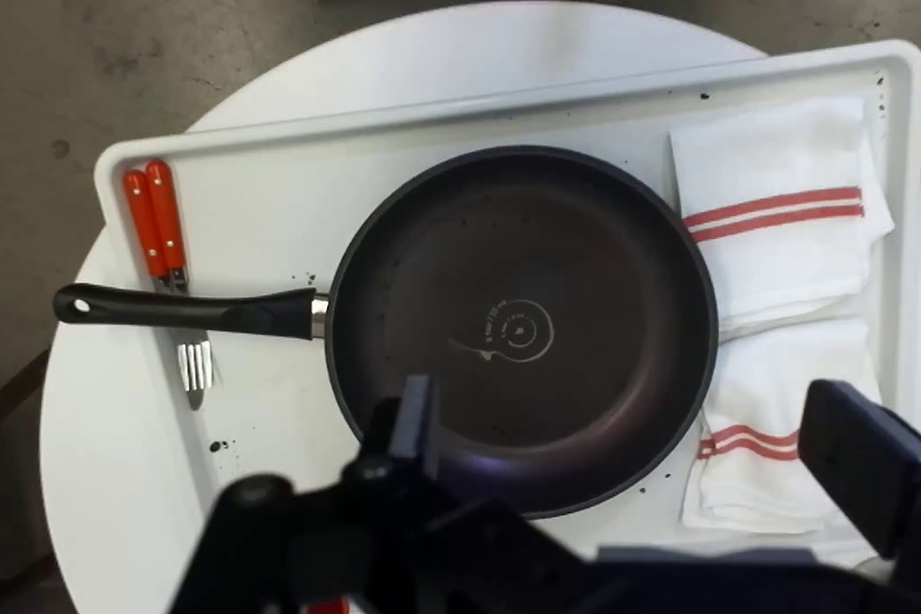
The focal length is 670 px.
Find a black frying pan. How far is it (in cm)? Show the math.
Pixel: (521, 287)
Edges: (362, 227), (691, 421)
Apparent span = √((691 - 362)² + (421 - 227)²) = 382 px
Actual span ≈ 29.9 cm
Distance = focal length × actual span / apparent span = 670 × 29.9 / 382 = 52.4 cm
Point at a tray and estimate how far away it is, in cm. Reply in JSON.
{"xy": [283, 183], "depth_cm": 53.8}
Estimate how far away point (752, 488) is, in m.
0.598
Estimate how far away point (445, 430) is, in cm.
59.1
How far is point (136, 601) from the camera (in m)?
0.657
